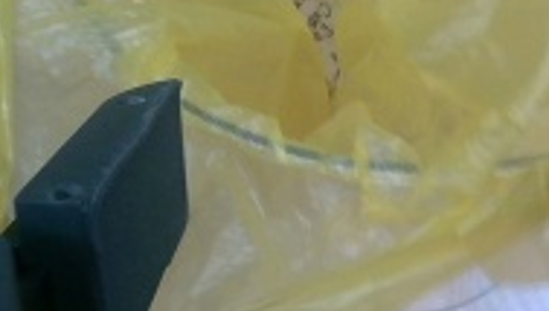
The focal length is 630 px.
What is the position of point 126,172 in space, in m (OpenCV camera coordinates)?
(-0.018, 0.002, 0.079)

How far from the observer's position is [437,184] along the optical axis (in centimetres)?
10.5

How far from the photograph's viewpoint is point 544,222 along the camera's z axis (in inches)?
4.17

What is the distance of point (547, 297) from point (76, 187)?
0.218m

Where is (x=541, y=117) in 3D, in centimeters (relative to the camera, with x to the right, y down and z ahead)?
(4.8, -0.7, 11.0)

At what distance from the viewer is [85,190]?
0.237 ft

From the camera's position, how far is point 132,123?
0.087m

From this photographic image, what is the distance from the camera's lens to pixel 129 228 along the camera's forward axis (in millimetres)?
80

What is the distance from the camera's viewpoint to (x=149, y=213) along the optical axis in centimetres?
8.7

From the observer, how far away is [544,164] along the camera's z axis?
103 millimetres

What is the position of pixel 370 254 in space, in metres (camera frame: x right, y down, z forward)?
(0.016, 0.016, 0.106)

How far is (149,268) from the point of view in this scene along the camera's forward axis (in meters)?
0.088

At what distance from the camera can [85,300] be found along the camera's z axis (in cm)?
7.4
